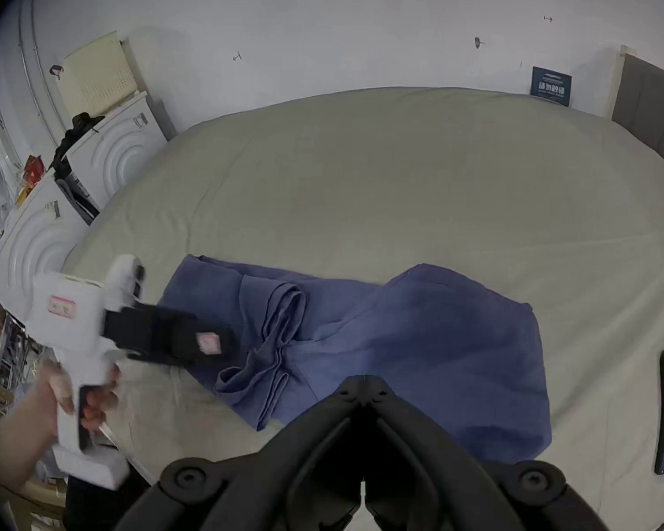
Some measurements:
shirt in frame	YES
